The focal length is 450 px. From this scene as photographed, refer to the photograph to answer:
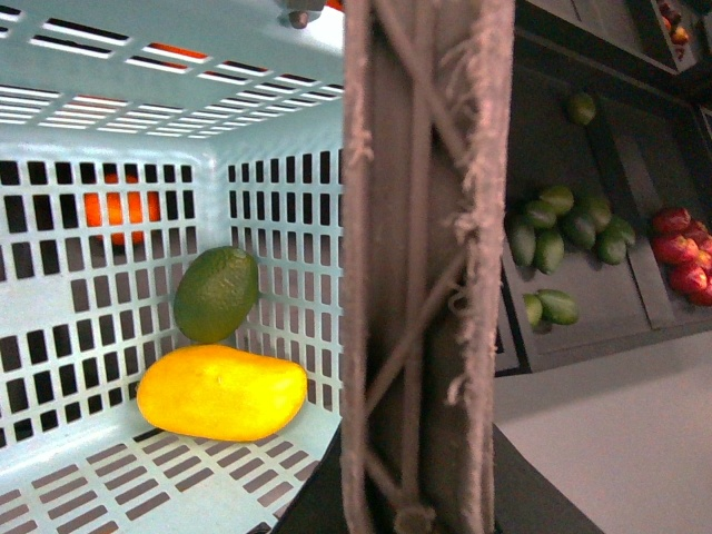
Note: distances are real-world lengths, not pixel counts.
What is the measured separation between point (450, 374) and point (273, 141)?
0.901 ft

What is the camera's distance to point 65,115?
0.231 m

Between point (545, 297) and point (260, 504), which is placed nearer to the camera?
point (260, 504)

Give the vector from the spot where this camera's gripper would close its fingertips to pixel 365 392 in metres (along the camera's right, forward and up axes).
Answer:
(-0.009, -0.047, 0.004)

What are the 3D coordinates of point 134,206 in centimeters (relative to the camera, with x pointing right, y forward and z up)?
(-15.5, 30.8, 4.7)

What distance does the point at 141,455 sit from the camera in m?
0.285

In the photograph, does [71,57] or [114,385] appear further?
[114,385]

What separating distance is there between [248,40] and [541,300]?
0.751 meters

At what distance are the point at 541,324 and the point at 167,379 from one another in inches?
27.66

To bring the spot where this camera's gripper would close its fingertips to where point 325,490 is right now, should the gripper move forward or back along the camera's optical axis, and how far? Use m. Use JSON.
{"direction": "back", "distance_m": 0.042}

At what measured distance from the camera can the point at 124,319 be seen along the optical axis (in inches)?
12.16

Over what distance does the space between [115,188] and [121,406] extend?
0.493 ft

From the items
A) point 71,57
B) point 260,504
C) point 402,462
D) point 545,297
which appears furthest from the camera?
point 545,297

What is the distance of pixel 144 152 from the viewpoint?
1.005 feet

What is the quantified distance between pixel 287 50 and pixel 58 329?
24.3 cm

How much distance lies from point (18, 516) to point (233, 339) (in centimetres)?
16.6

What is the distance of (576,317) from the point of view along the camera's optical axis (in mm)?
818

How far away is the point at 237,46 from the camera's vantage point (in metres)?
0.159

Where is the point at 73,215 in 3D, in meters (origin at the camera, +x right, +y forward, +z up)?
(-0.183, 0.286, 0.038)

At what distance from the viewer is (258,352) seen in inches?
13.54

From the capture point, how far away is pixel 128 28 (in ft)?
0.467

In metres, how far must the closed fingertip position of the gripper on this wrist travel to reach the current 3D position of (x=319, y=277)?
0.195

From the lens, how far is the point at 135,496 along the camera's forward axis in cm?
25.3

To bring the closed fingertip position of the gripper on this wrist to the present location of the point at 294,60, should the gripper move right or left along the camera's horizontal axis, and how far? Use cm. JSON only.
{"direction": "left", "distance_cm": 3.5}

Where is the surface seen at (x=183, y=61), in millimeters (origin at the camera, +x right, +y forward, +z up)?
(-66, 168, 80)

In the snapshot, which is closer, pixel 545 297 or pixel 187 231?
pixel 187 231

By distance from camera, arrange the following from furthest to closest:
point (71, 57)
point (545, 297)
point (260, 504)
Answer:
point (545, 297), point (260, 504), point (71, 57)
